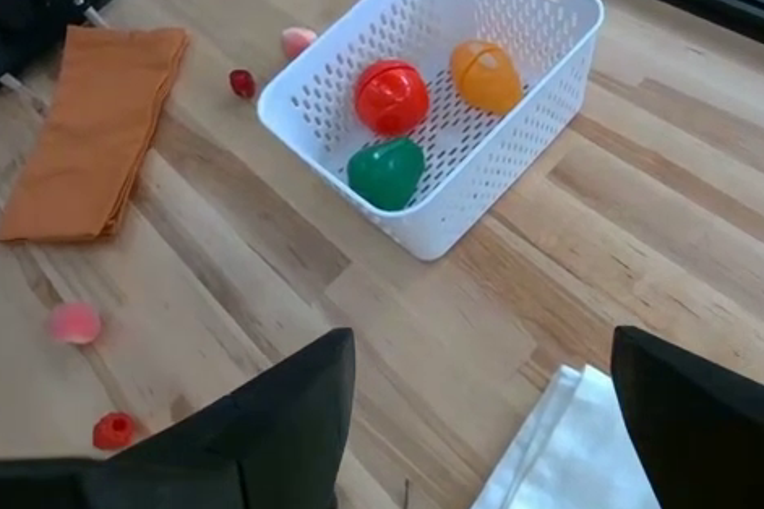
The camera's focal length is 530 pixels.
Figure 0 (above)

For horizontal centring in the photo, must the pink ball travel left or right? right
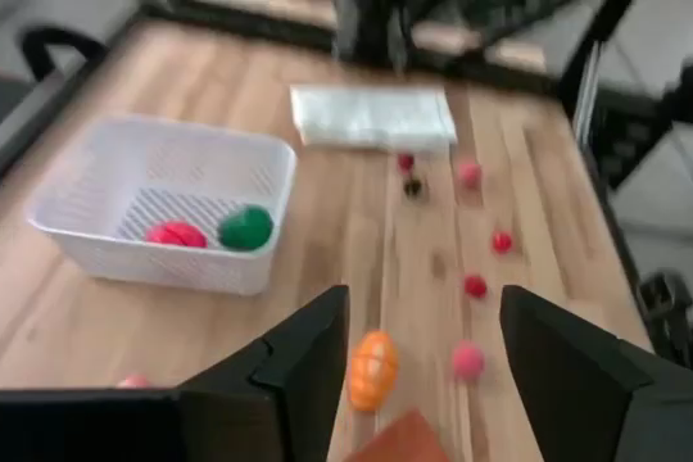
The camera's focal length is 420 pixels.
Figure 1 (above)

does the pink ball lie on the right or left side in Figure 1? right
